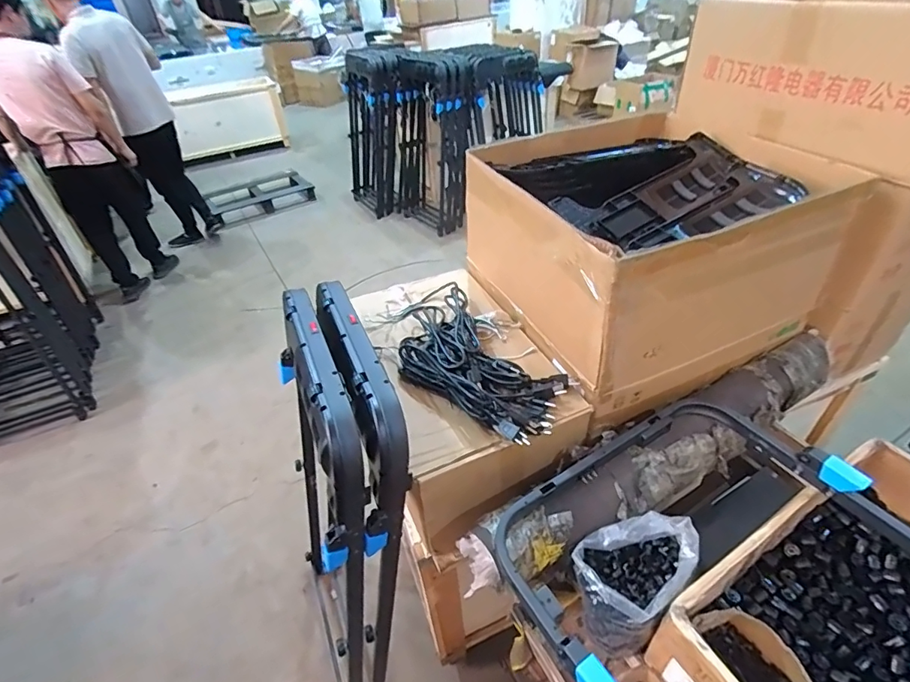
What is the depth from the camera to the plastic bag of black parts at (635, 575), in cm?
75.3
